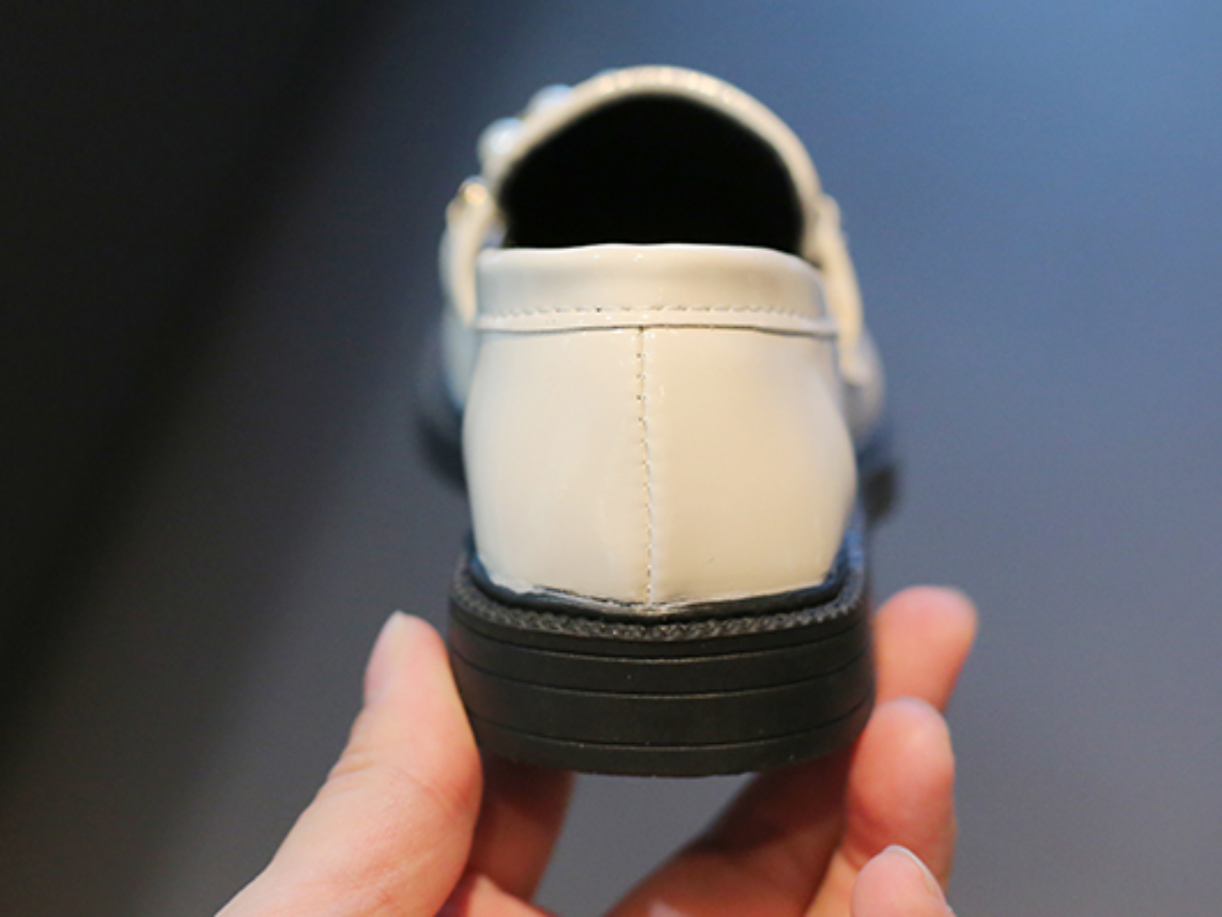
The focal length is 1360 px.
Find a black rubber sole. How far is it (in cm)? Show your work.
Position in the image: (667, 676)
Edges: (460, 681), (874, 676)
Size in pixels = sqrt((874 - 460)^2 + (681 - 676)^2) = 414 px
Physical size ≈ 5.2 cm
Distance from the camera = focal length * physical size / size in pixels = 1360 * 5.2 / 414 = 17.1 cm
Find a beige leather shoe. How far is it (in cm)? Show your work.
Position in the image: (655, 433)
Edges: (635, 67), (676, 771)
Size in pixels = sqrt((676 - 635)^2 + (771 - 67)^2) = 705 px
Physical size ≈ 8.9 cm
Distance from the camera = focal length * physical size / size in pixels = 1360 * 8.9 / 705 = 17.2 cm
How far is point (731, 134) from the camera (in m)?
0.209
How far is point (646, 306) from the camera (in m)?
0.166
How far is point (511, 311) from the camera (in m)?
0.178
